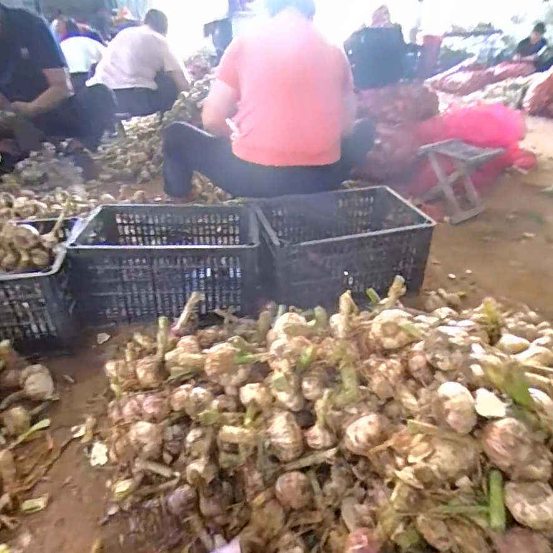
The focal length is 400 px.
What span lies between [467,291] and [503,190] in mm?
1100

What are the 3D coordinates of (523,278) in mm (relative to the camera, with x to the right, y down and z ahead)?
(758, 7, 1225)

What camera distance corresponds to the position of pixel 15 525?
62.4 centimetres

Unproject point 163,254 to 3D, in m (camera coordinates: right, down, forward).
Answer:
(-0.263, -0.051, 0.927)

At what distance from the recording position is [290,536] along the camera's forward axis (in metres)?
0.495

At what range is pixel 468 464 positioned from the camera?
0.435 m

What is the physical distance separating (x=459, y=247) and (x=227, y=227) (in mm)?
857

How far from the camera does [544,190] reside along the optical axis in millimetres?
1894

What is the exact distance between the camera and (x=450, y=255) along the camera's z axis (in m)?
1.396

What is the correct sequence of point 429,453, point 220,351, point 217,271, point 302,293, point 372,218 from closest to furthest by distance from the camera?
point 429,453 → point 220,351 → point 217,271 → point 302,293 → point 372,218

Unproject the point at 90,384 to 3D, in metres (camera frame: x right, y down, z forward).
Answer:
(-0.416, 0.241, 0.893)

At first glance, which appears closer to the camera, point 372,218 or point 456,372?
point 456,372

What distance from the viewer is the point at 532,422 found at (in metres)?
0.423

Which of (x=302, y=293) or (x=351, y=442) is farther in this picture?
(x=302, y=293)

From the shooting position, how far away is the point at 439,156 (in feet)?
5.379

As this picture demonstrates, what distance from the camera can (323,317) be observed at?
2.408 ft

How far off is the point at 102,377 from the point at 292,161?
923 mm

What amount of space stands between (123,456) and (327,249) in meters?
0.648

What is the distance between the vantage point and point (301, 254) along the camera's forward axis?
1031 millimetres

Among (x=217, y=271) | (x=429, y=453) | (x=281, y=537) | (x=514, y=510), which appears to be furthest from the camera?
(x=217, y=271)

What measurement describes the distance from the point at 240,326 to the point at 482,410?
1.965ft

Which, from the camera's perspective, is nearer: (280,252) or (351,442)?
(351,442)

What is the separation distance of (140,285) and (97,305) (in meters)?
0.114
